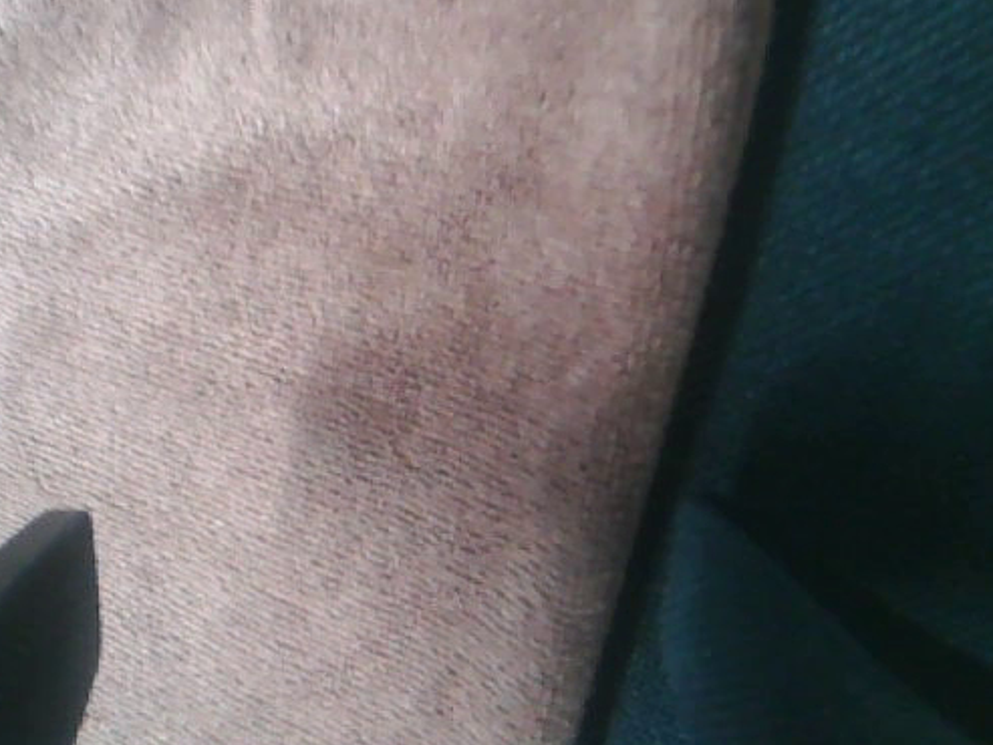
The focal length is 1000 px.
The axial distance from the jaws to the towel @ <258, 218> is 0.041 m.
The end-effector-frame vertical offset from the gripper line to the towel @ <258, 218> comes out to 0.033 m up.
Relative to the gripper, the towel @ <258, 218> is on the left.
